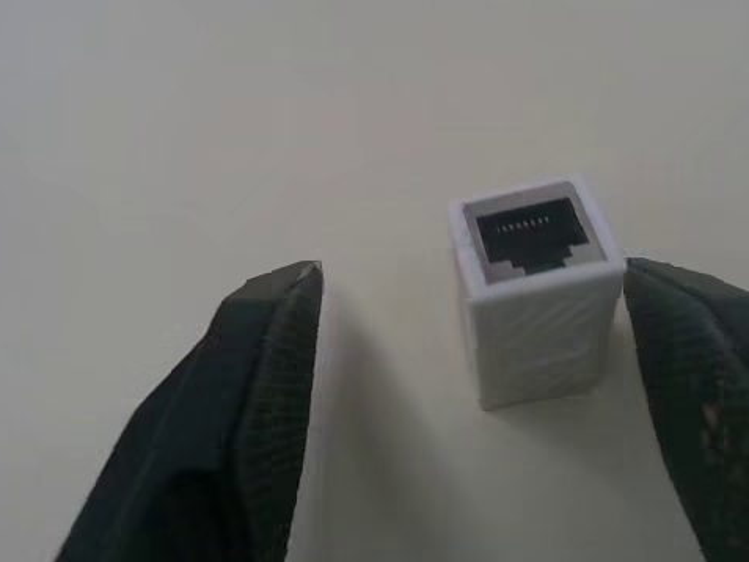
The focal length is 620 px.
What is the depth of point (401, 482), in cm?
9.7
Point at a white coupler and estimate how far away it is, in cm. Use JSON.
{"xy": [536, 288], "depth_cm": 8.4}
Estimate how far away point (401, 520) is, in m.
0.093
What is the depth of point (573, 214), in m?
0.091
